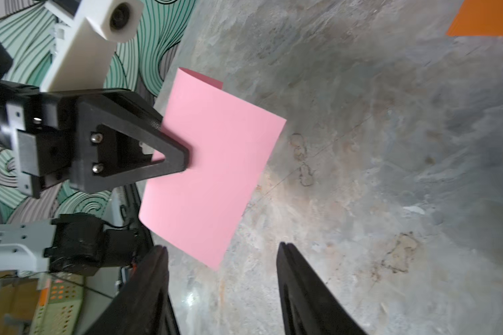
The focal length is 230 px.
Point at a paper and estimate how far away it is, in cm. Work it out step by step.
Position in the image: (211, 164)
Edges: (165, 239), (232, 95)
Span in the image = sqrt((232 - 165)^2 + (239 - 95)^2) = 159 px
Real span ≈ 11.7 cm
Distance = focal length * real span / span in the image = 230 * 11.7 / 159 = 16.9 cm
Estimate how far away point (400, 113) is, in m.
0.172
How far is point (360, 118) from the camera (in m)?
0.194
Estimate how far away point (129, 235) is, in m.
0.448
